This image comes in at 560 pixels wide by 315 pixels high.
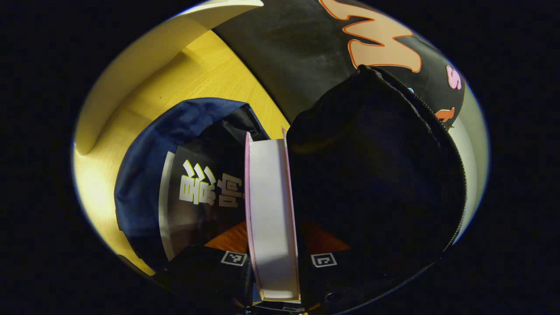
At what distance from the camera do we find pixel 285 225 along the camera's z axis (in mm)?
86

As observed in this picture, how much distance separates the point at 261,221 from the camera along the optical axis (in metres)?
0.088

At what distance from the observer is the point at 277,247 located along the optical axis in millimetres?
78

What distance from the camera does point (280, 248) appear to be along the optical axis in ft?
0.253

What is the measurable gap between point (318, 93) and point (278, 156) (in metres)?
0.420

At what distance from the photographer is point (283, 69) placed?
0.344m

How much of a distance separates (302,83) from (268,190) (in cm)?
43.0

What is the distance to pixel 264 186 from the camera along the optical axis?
0.100 meters

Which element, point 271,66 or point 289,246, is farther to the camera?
point 271,66

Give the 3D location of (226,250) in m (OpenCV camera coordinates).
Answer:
(-0.033, 0.063, 0.065)

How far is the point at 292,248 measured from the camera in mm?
77

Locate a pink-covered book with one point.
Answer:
(271, 210)

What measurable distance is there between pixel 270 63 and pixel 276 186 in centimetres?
41.9

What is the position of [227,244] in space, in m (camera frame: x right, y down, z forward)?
(-0.035, 0.064, 0.073)

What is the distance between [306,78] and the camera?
36.7cm

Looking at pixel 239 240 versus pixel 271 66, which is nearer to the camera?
pixel 239 240

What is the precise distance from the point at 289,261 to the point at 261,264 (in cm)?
2.0

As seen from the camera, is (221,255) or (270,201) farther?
(270,201)
